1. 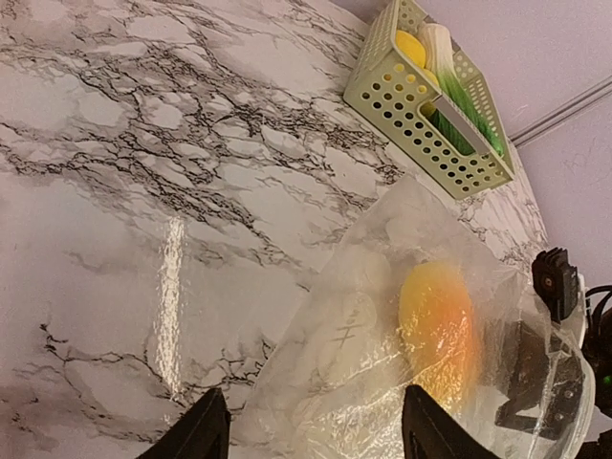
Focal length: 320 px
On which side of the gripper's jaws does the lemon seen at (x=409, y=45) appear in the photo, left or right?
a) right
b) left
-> a
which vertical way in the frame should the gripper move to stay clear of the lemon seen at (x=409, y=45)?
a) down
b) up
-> a
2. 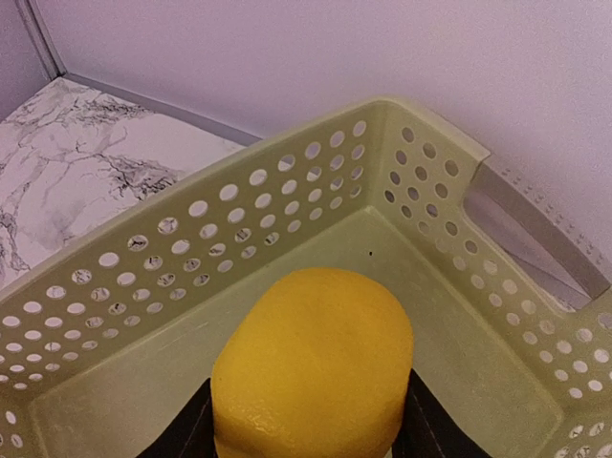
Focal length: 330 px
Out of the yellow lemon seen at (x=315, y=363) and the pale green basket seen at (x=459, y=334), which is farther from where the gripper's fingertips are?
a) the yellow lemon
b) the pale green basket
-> b
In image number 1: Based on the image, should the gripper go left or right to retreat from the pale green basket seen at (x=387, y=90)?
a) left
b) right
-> a
